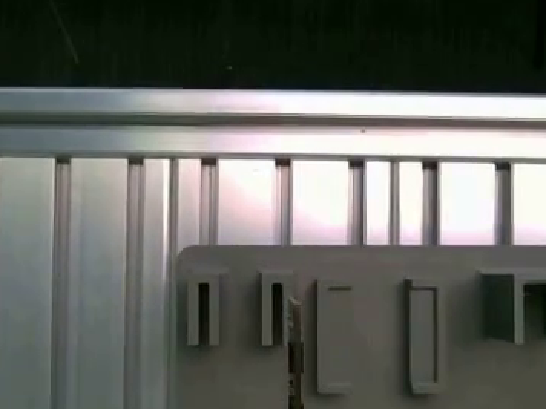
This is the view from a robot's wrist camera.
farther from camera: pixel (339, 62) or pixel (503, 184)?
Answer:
Pixel (339, 62).
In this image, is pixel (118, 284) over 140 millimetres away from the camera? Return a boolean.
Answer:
True
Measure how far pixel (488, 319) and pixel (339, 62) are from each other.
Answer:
911 millimetres.
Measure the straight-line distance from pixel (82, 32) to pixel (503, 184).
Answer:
999 millimetres.
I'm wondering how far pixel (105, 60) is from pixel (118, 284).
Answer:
916 millimetres.
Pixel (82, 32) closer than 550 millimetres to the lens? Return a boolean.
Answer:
False
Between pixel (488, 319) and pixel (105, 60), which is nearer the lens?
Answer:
Pixel (488, 319).
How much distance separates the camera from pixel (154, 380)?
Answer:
314 millimetres.
